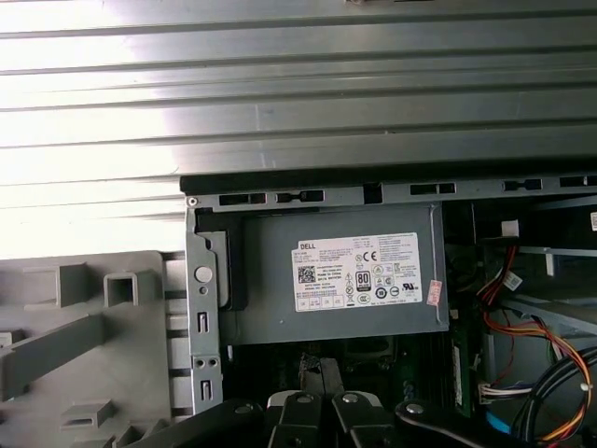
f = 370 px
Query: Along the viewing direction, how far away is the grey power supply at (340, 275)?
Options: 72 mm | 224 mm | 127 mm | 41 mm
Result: 224 mm
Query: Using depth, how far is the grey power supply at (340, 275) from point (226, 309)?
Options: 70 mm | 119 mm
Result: 70 mm
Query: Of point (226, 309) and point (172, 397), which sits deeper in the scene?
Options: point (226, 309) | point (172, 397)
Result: point (172, 397)
